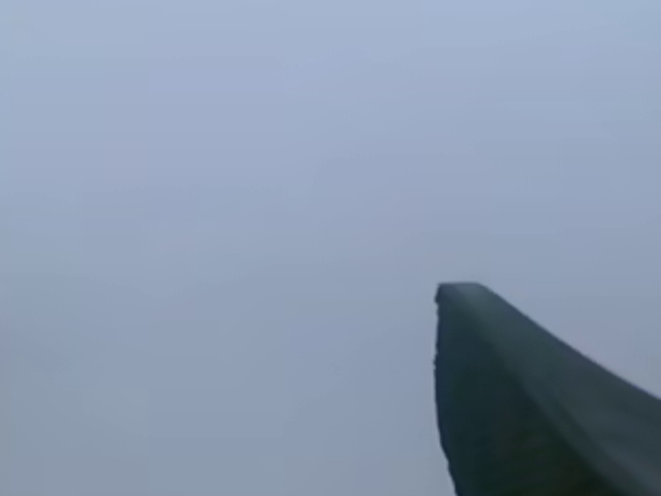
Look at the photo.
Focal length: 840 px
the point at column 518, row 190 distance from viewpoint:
34.4 cm
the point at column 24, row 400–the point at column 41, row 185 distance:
9.2 cm
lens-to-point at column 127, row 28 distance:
32.0 cm
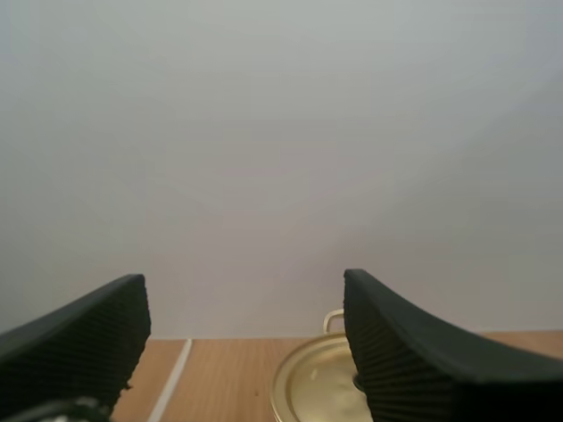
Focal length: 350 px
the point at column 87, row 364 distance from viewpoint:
8.5 cm
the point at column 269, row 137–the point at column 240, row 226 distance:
12.6 cm
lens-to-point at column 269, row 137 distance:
44.7 cm
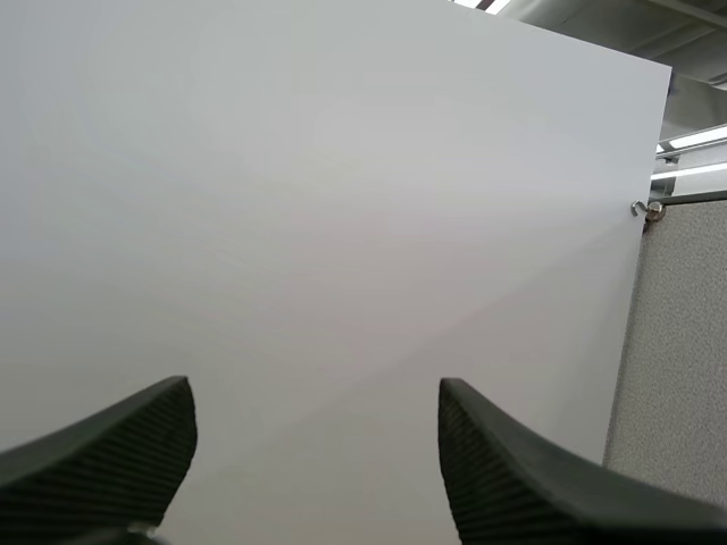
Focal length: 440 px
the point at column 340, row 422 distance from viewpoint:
42.4 cm
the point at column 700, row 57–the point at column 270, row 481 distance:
296.5 cm
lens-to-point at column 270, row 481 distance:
41.1 cm
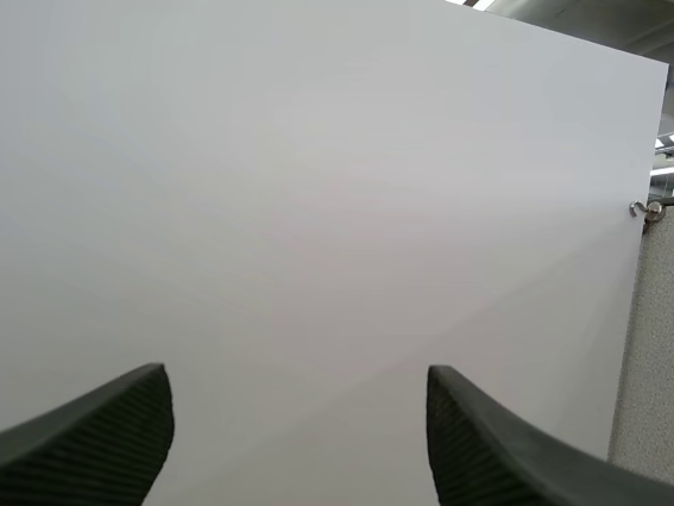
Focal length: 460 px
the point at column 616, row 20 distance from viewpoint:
226.9 cm
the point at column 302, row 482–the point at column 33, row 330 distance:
25.8 cm
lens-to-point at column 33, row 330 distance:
35.3 cm
